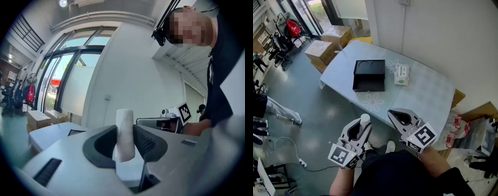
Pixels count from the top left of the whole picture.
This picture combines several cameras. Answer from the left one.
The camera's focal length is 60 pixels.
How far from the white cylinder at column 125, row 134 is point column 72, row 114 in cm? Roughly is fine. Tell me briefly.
About 198 cm.

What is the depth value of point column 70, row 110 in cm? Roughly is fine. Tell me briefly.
Somewhere near 111 cm.

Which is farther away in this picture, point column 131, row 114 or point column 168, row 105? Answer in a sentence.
I think point column 168, row 105.

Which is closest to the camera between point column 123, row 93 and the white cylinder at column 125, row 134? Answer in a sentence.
The white cylinder at column 125, row 134 is nearer.

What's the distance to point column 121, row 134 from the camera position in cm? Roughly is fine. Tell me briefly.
About 9 cm from the camera.

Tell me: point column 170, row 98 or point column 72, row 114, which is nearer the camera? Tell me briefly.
point column 170, row 98

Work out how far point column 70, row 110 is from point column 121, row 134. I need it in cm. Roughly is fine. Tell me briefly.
~167 cm

